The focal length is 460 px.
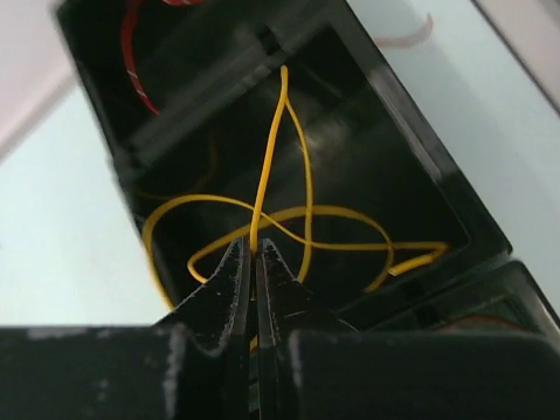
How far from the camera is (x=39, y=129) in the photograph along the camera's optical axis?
0.397 meters

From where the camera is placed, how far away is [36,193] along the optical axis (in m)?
0.390

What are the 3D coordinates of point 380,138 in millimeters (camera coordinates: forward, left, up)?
(247, -54, 38)

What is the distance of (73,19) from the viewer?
272 mm

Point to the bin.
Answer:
(428, 183)

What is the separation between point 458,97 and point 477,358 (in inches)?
9.14

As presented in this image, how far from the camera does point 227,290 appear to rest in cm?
9.9

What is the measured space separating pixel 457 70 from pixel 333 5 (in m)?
0.093

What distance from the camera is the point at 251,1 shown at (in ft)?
0.950

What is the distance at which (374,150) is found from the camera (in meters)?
0.249

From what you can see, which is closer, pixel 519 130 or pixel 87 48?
pixel 519 130

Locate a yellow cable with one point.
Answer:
(282, 147)

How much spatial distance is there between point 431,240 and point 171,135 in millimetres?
141

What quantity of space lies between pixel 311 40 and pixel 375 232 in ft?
0.357

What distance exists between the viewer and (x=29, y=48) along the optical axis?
0.356 meters

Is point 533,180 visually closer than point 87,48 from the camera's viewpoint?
Yes

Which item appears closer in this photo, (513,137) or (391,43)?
(513,137)

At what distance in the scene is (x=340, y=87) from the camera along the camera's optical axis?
0.763 feet

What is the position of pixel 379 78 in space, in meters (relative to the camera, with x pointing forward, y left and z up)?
(0.172, -0.037, 0.049)
